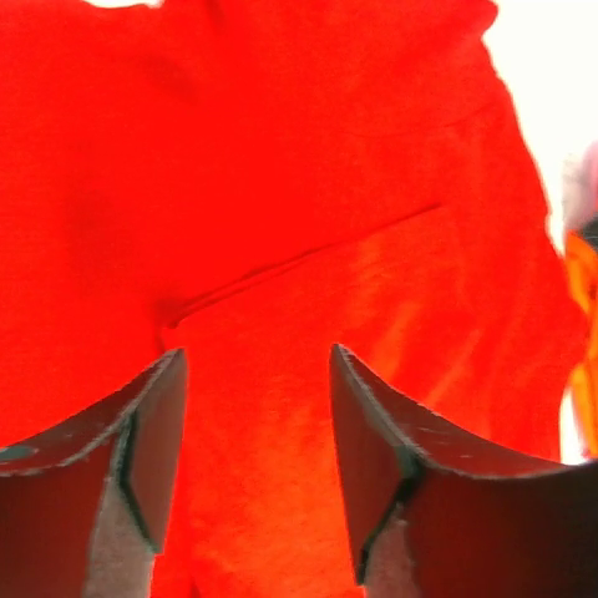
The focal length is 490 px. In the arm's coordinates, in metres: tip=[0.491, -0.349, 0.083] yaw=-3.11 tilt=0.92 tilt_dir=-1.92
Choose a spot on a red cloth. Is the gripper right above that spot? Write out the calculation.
Red cloth: pixel (274, 180)
Spot straight below the gripper: (192, 339)
Error right in the image ≈ 0.035 m
Error up in the image ≈ 0.067 m
Image right, in the arm's axes = (cos(yaw), sin(yaw)) = (cos(-3.11), sin(-3.11)) = (-1.000, -0.032)
Image up, in the arm's axes = (-sin(yaw), cos(yaw)) = (0.032, -1.000)
Move = error right × image right + error up × image up = 0.035 × (-1.000, -0.032) + 0.067 × (0.032, -1.000) = (-0.033, -0.068) m
Target = tip + move = (0.491, -0.349) + (-0.033, -0.068) = (0.458, -0.417) m
Length of the move = √((-0.033)² + (-0.068)²) = 0.076 m
Lined up (within 0.02 m)? 0.076 ≥ 0.02, so no
